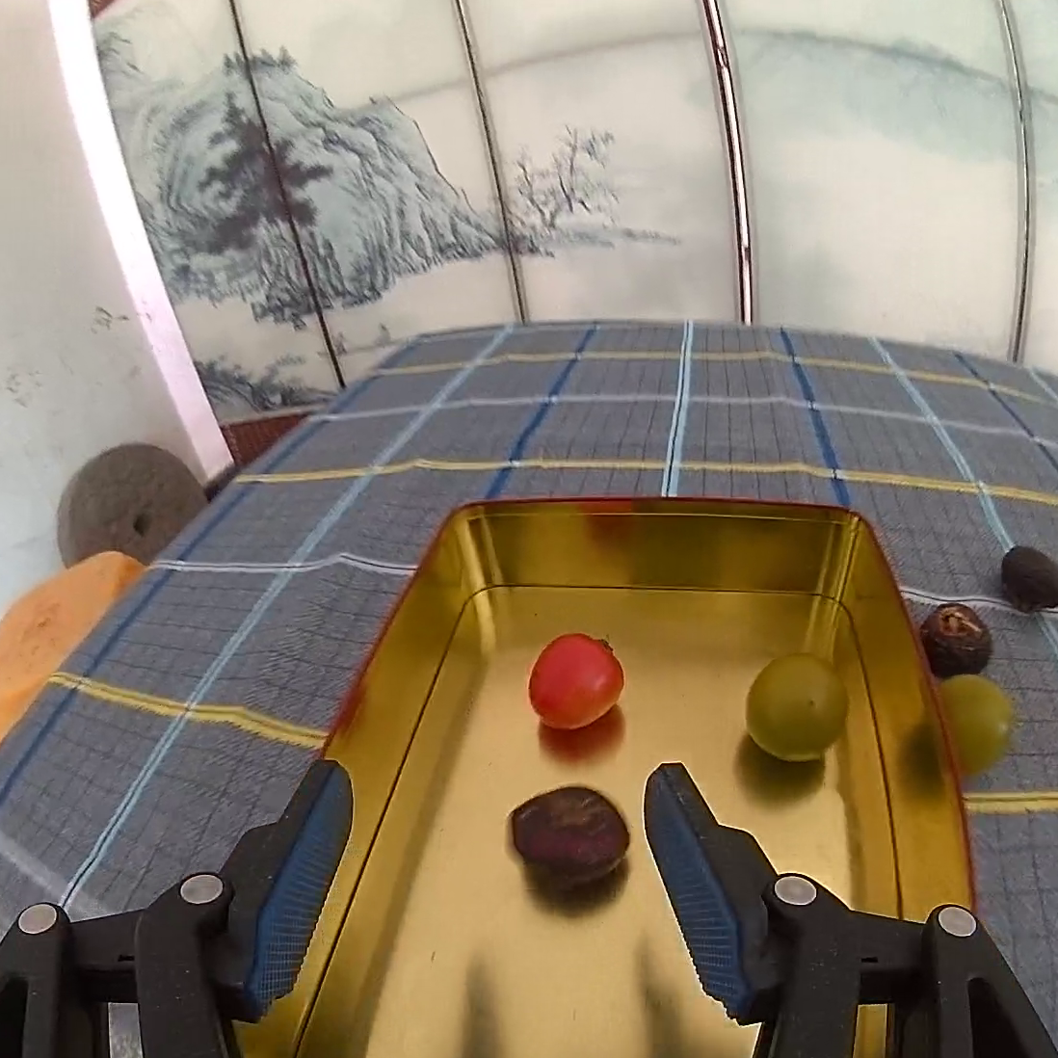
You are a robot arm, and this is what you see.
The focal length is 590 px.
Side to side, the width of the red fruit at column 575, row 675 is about 1.3 inches.
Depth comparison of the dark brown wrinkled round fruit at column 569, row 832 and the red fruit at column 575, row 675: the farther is the red fruit.
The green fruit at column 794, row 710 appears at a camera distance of 6.7 inches.
